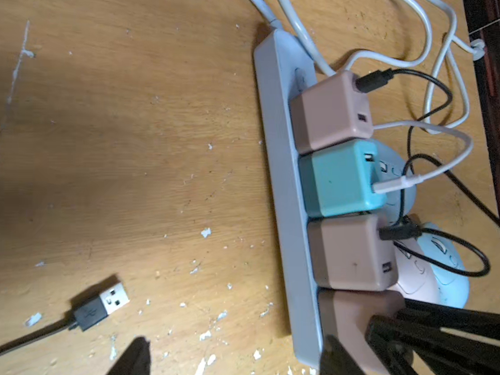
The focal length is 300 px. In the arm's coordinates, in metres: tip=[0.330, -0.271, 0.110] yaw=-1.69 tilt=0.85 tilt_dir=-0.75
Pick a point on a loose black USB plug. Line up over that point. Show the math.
Loose black USB plug: pixel (100, 305)
Spot straight below the gripper: (135, 300)
Error right in the image ≈ -0.020 m
Error up in the image ≈ 0.001 m
Image right, in the arm's axes = (cos(yaw), sin(yaw)) = (cos(-1.69), sin(-1.69)) = (-0.119, -0.993)
Image up, in the arm's axes = (-sin(yaw), cos(yaw)) = (0.993, -0.119)
Move = error right × image right + error up × image up = -0.020 × (-0.119, -0.993) + 0.001 × (0.993, -0.119) = (0.003, 0.020) m
New position = tip + move = (0.330, -0.271) + (0.003, 0.020) = (0.333, -0.251) m
Length of the move = √(0.003² + 0.020²) = 0.02022 m
Lined up already (within 0.02 m)? 0.02022 ≥ 0.02, so no
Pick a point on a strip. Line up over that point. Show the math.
Strip: pixel (281, 187)
Spot straight below the gripper: (135, 300)
Error right in the image ≈ 0.094 m
Error up in the image ≈ 0.067 m
Image right, in the arm's axes = (cos(yaw), sin(yaw)) = (cos(-1.69), sin(-1.69)) = (-0.119, -0.993)
Image up, in the arm's axes = (-sin(yaw), cos(yaw)) = (0.993, -0.119)
Move = error right × image right + error up × image up = 0.094 × (-0.119, -0.993) + 0.067 × (0.993, -0.119) = (0.055, -0.101) m
New position = tip + move = (0.330, -0.271) + (0.055, -0.101) = (0.385, -0.372) m
Length of the move = √(0.055² + (-0.101)²) = 0.115 m
Lined up already (within 0.02 m)? 0.115 ≥ 0.02, so no
